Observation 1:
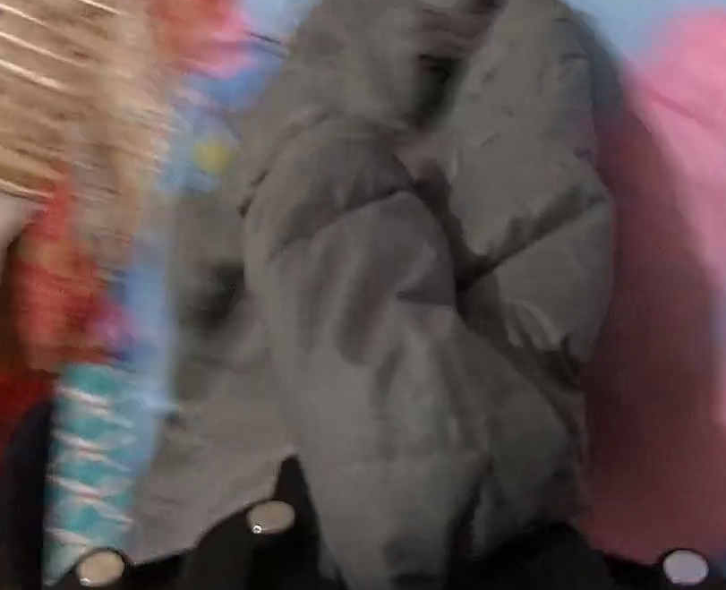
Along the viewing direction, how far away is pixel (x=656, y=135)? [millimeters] Approximately 169 millimetres
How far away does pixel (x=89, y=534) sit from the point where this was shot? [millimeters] Approximately 793 millimetres
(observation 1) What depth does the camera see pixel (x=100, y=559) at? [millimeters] Approximately 69 millimetres
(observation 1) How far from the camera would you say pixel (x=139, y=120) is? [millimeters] Approximately 840 millimetres
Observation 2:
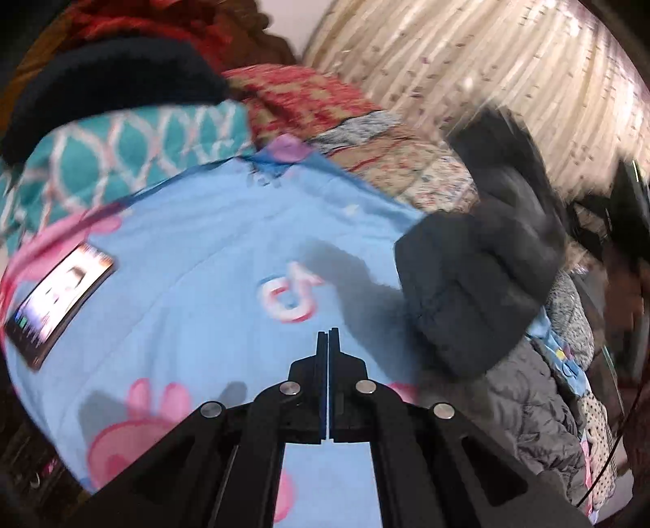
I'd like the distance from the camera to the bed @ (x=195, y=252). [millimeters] Approximately 281 millimetres
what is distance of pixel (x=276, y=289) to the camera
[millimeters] Approximately 296 millimetres
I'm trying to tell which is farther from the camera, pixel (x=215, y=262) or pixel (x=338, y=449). Pixel (x=215, y=262)
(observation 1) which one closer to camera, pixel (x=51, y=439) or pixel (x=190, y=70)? Pixel (x=190, y=70)
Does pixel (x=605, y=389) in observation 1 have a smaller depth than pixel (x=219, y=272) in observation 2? Yes
